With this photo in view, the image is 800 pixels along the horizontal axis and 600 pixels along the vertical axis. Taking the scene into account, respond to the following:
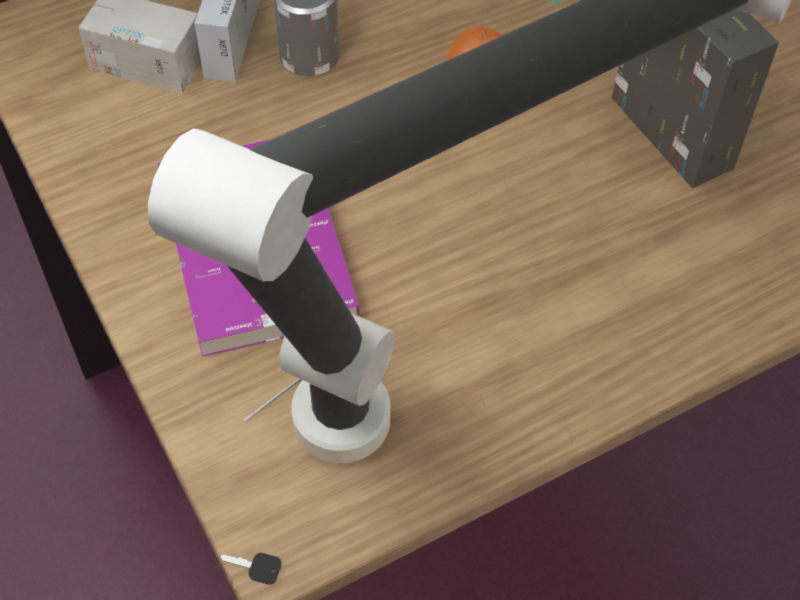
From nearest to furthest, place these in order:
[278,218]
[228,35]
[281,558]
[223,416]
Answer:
1. [278,218]
2. [281,558]
3. [223,416]
4. [228,35]

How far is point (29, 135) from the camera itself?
1.473m

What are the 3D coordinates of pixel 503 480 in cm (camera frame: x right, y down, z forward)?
(10.1, 17.7, 122.9)

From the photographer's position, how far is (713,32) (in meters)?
1.293

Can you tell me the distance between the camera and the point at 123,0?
4.925 feet

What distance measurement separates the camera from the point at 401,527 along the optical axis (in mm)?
1200

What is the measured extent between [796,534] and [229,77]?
128.3cm

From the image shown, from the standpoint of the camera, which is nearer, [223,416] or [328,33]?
[223,416]

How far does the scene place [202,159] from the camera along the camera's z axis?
0.781 meters

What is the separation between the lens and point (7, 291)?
2423 mm

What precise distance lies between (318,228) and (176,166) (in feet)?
1.923

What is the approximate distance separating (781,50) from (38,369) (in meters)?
1.446

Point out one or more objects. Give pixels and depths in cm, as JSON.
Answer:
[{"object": "key", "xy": [259, 567], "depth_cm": 117.2}]

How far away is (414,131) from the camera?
2.754ft

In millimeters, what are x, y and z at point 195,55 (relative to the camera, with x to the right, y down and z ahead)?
(-248, -296, 1517)

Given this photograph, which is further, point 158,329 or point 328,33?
point 328,33

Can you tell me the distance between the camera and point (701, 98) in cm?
134.5

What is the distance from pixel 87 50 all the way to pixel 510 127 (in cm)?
51.5
